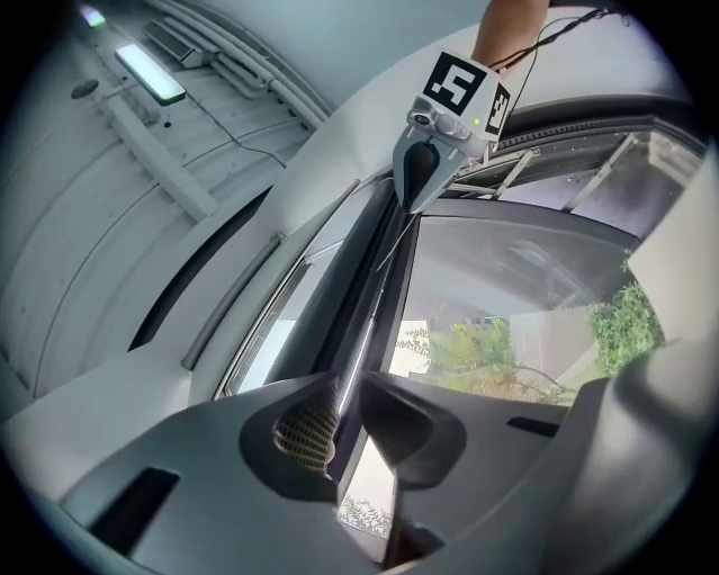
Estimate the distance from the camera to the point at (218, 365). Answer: Looks like 18.5 cm.
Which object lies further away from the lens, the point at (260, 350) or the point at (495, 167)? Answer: The point at (260, 350) is deeper.
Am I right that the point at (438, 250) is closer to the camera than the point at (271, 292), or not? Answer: No
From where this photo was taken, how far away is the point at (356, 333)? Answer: Roughly 19.1 cm.
